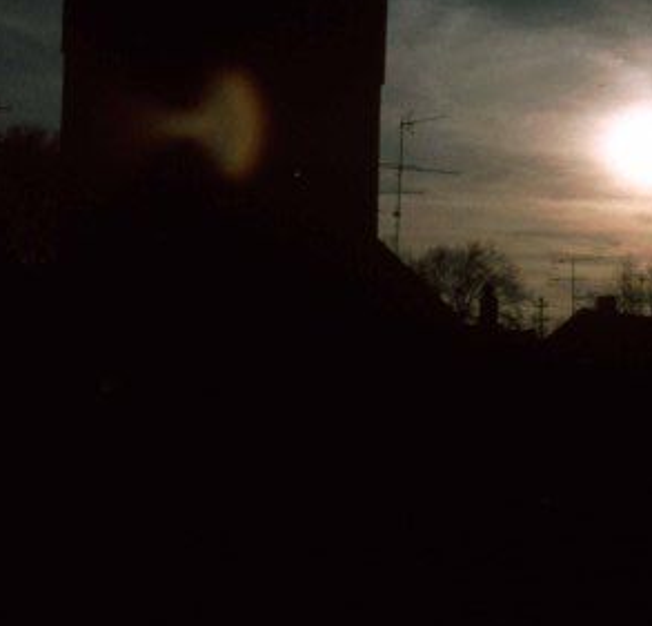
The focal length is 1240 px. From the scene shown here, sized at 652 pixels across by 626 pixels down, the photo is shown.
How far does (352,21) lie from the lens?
34.2m

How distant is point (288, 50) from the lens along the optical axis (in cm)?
3250

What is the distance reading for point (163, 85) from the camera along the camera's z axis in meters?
31.6

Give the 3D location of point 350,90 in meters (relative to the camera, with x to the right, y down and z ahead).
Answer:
(0.64, -6.11, 33.84)

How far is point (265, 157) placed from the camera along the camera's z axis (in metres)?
32.4

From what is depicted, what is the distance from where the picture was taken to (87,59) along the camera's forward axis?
3242cm

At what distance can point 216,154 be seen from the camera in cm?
3167

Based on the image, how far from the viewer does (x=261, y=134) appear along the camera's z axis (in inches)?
1267

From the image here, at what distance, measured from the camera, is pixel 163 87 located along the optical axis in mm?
31602

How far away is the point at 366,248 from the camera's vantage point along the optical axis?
32692 millimetres
